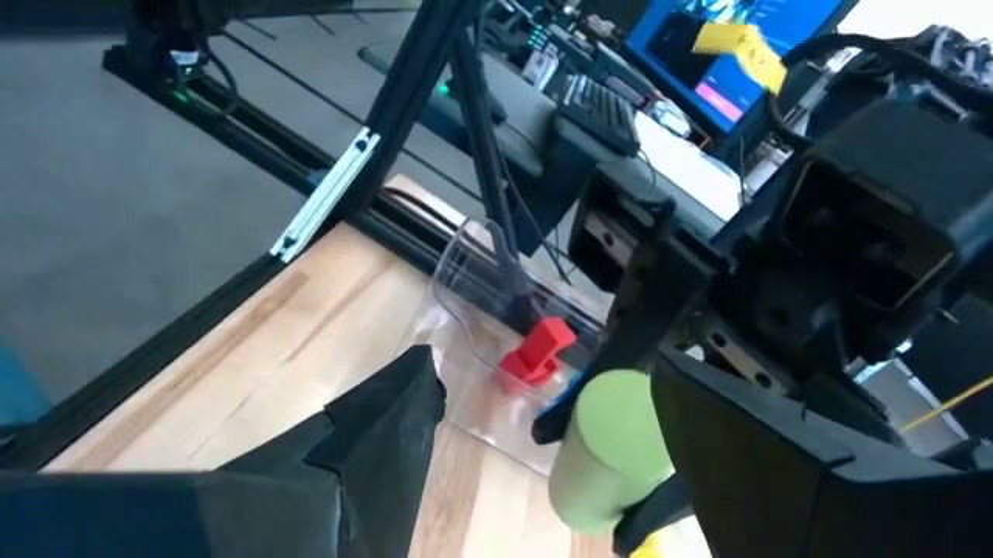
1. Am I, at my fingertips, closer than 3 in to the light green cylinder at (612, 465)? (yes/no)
yes
